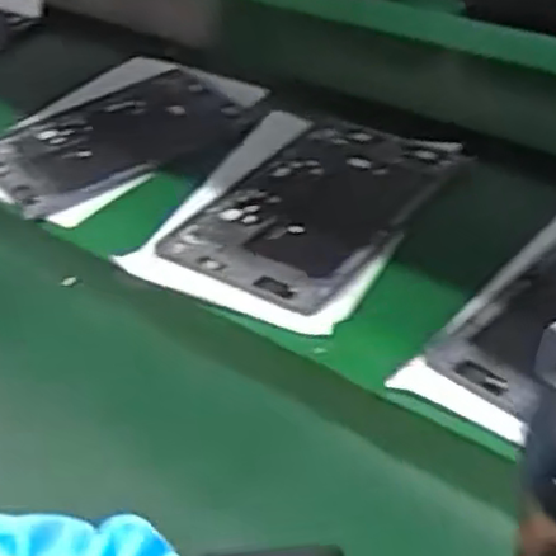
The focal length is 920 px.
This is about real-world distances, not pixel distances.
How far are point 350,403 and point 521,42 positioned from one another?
57.9 centimetres

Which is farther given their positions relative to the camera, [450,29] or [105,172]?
[450,29]

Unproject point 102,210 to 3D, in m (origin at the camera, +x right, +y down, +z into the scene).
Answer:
(-0.161, -0.062, 0.854)

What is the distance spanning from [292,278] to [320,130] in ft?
0.791

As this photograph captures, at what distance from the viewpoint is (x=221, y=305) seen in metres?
0.724

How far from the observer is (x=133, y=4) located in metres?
1.351

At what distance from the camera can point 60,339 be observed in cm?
70.7

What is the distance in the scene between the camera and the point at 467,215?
3.014ft

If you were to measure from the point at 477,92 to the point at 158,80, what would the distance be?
372 mm

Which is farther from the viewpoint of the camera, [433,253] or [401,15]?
[401,15]

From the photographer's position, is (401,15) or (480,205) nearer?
(480,205)

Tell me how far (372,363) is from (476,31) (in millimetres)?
572

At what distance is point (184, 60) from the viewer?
3.555ft

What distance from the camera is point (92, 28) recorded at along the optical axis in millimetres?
1188

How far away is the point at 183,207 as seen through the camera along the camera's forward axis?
828mm

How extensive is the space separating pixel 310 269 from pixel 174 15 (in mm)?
672

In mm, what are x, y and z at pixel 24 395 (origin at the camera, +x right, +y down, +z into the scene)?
(-185, 86, 679)

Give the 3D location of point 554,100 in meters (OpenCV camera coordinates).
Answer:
(0.315, -0.202, 1.049)

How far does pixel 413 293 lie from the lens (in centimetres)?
71.5

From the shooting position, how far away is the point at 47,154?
0.947m

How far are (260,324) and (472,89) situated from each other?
51.8 centimetres

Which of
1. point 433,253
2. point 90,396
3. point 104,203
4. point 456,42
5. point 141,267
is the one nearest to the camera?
point 90,396

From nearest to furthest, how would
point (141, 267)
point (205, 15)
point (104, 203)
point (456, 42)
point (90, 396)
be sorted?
1. point (90, 396)
2. point (141, 267)
3. point (104, 203)
4. point (456, 42)
5. point (205, 15)
